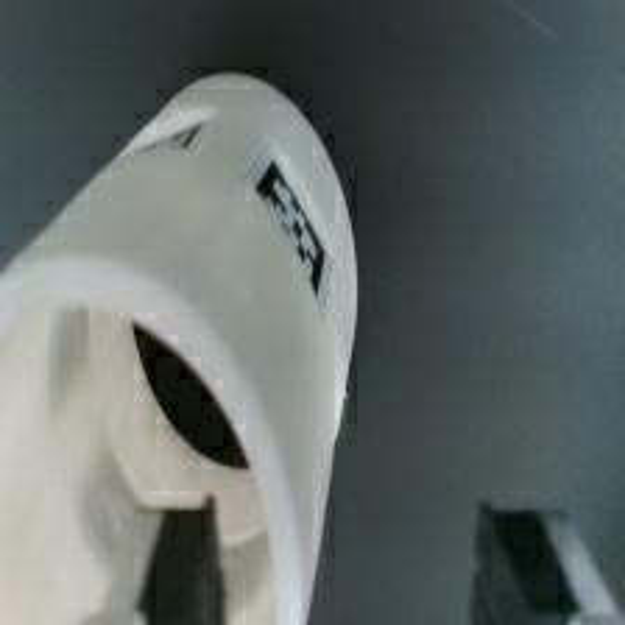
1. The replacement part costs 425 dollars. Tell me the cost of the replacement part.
The replacement part costs 425 dollars.
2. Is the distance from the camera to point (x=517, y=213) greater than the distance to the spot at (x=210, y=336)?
Yes
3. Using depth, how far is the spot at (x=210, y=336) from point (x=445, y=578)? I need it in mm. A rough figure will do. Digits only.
150
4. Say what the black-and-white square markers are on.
On the white hollow object
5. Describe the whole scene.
A hollow, rounded white object with black-and-white square markers on its outside fills the left side of the view, and a dark opening shows inside it. The background is a plain dark grey surface. Two blurry dark gripper fingertips show at the bottom edge, one of them inside the white object's opening.
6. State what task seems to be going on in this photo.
The gripper seems to be grasping or lining up with the wall of a hollow white part.
